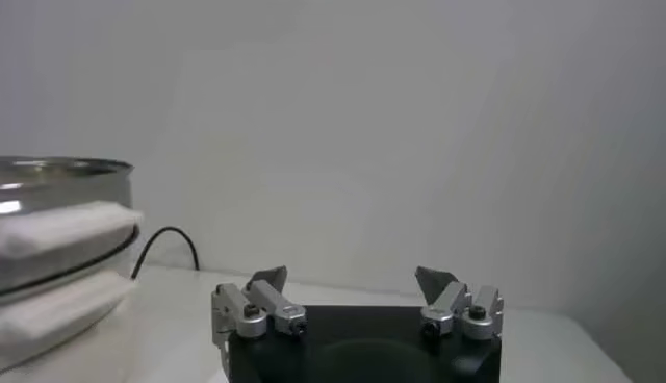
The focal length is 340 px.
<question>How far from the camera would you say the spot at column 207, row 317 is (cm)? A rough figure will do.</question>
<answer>48</answer>
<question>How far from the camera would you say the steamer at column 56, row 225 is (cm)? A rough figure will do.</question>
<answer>22</answer>
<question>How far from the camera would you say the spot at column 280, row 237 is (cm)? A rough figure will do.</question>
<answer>60</answer>
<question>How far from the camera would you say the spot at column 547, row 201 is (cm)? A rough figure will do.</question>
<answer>50</answer>
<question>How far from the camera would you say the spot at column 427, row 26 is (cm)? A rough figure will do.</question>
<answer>49</answer>
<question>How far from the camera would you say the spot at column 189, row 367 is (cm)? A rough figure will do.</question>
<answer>38</answer>
